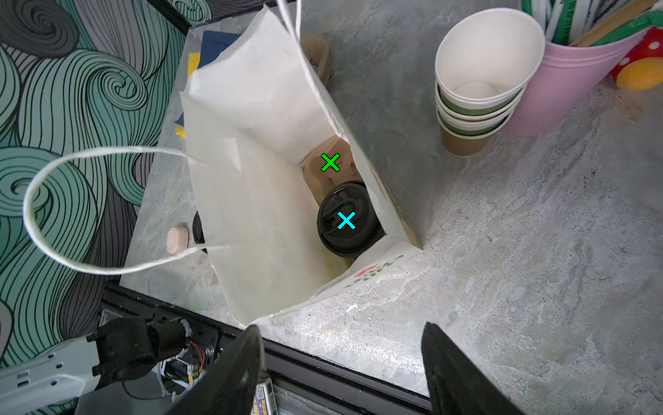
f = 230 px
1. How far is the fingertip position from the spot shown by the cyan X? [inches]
6.9
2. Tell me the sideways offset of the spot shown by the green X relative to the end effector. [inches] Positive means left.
+0.6
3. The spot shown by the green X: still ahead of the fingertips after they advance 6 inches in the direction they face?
Yes.
